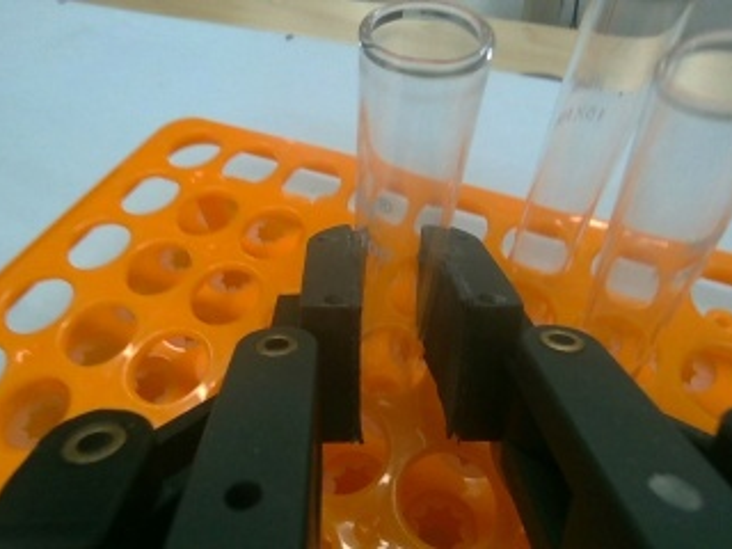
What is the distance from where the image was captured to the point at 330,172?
5.98 inches

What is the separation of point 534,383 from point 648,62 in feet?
0.18

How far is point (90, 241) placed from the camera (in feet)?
0.47

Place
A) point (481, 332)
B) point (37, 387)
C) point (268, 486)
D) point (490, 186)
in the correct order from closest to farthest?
point (268, 486) < point (481, 332) < point (37, 387) < point (490, 186)

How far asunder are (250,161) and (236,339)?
71mm

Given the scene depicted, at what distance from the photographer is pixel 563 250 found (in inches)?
4.82

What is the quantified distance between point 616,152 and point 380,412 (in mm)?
67

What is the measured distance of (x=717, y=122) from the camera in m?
0.06

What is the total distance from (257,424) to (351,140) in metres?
0.20

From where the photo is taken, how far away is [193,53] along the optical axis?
30.4 cm

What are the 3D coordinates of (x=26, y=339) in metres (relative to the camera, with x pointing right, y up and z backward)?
(-0.084, -0.016, -0.120)

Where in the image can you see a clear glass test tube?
[417, 138]

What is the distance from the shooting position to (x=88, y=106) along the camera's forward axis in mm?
273

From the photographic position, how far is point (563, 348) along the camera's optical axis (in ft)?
0.24

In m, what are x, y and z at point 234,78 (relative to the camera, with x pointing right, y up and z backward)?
(-0.075, 0.112, -0.282)

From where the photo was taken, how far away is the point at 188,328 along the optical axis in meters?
0.12

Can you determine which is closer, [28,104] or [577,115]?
[577,115]

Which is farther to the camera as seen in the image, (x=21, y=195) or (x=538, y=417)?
(x=21, y=195)
